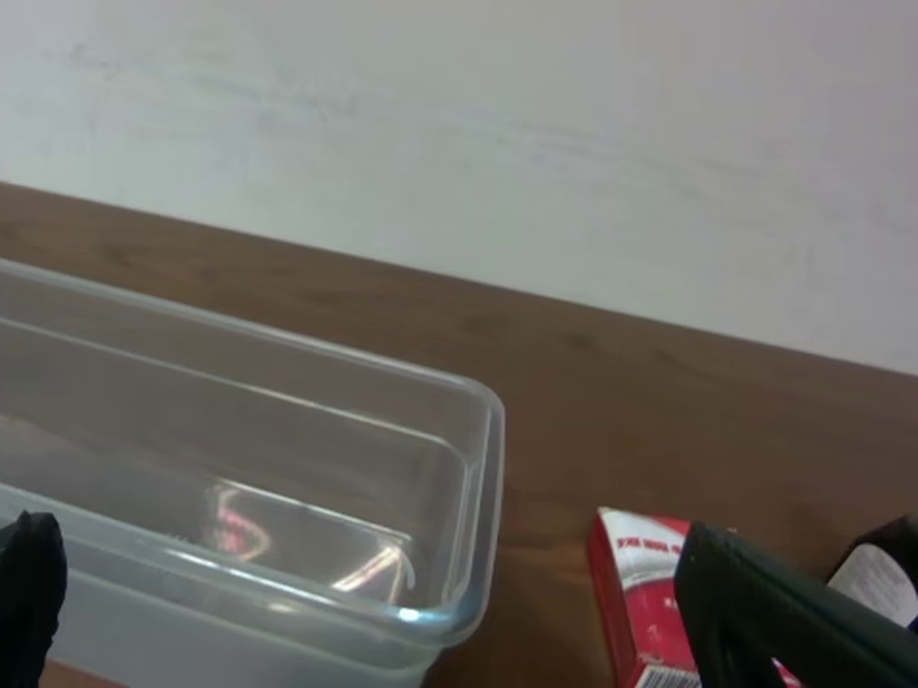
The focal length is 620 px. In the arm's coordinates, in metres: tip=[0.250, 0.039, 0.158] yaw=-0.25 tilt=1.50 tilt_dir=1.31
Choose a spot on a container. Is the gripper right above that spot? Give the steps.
Container: pixel (262, 467)
Spot straight below the gripper: below the picture
Error right in the picture ≈ -0.046 m
Error up in the picture ≈ 0.201 m
Picture right, in the arm's axes = (cos(yaw), sin(yaw)) = (cos(-0.25), sin(-0.25)) = (0.969, -0.247)
Picture up, in the arm's axes = (-sin(yaw), cos(yaw)) = (0.247, 0.969)
Move = error right * picture right + error up * picture up = -0.046 * (0.969, -0.247) + 0.201 * (0.247, 0.969) = (0.005, 0.206) m
New position = tip + move = (0.250, 0.039) + (0.005, 0.206) = (0.255, 0.245) m
Distance to move = sqrt(0.005^2 + 0.206^2) = 0.206 m
Lined up (within 0.02 m)? 0.206 >= 0.02, so no
